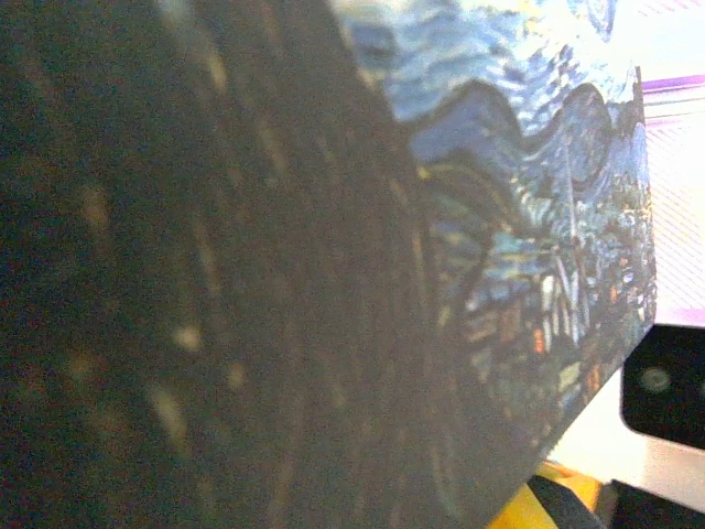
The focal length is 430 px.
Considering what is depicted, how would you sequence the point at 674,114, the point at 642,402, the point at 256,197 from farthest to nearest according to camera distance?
the point at 674,114
the point at 642,402
the point at 256,197

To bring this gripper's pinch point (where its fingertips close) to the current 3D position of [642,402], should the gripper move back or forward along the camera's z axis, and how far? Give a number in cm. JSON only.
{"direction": "forward", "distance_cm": 6.1}

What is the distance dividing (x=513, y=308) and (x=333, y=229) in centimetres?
3.1

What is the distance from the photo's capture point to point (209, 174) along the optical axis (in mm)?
37

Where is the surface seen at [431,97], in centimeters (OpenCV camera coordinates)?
(1.0, -2.0, 5.1)

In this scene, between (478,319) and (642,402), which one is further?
(642,402)

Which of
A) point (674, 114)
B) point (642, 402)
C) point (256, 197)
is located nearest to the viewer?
point (256, 197)

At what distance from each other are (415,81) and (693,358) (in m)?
0.15

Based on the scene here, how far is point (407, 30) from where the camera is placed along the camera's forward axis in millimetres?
49

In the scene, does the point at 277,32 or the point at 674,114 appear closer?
the point at 277,32

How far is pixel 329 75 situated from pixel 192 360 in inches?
1.18

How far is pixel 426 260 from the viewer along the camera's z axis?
5.0cm

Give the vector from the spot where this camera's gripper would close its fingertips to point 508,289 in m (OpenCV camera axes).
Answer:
(0.022, -0.032, -0.033)

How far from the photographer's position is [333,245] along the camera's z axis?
43 millimetres

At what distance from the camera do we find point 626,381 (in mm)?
158

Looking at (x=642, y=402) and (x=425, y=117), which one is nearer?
(x=425, y=117)

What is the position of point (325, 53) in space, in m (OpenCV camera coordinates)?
(-0.002, -0.021, 0.043)

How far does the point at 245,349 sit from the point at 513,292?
1.55 inches

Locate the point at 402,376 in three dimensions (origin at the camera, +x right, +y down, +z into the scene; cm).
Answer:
(0.6, 1.2, 4.8)

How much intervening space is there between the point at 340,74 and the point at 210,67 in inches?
0.52

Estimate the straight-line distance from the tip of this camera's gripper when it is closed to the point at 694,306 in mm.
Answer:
671

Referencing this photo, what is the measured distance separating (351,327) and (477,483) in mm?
27

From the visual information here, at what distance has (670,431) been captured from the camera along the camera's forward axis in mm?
147

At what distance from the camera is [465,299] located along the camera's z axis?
5.4 cm

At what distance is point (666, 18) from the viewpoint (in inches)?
19.69

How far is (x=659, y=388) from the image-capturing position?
0.496 feet
